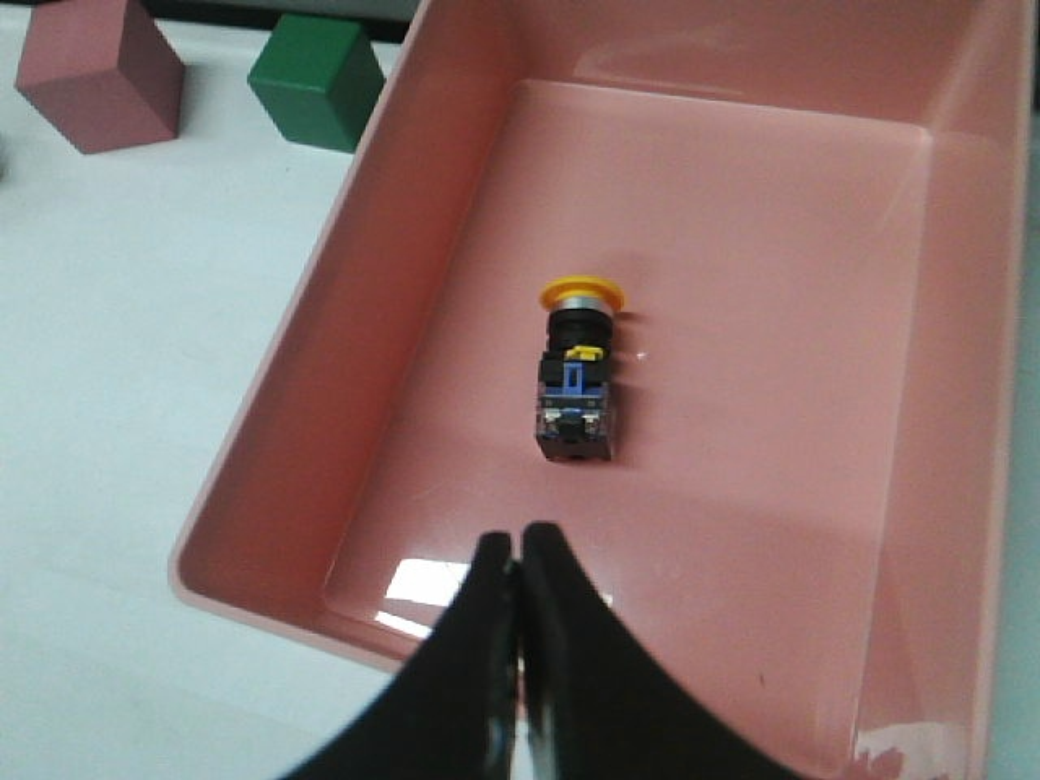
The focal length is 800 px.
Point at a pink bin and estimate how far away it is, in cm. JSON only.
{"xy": [792, 174], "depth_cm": 39.5}
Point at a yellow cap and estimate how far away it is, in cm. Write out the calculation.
Location: (561, 288)
Endpoints: (542, 291), (623, 293)
Size in the image = √((623 − 542)² + (293 − 291)²) = 81 px
True size ≈ 3.6 cm
Distance from the camera = focal length × true size / size in the image = 800 × 3.6 / 81 = 35.6 cm
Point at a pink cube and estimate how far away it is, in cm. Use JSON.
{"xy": [99, 69], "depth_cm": 42.3}
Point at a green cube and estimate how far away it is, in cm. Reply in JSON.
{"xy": [316, 77], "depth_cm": 40.9}
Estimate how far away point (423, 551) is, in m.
0.34
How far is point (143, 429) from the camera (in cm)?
39.7
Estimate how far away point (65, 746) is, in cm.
33.6
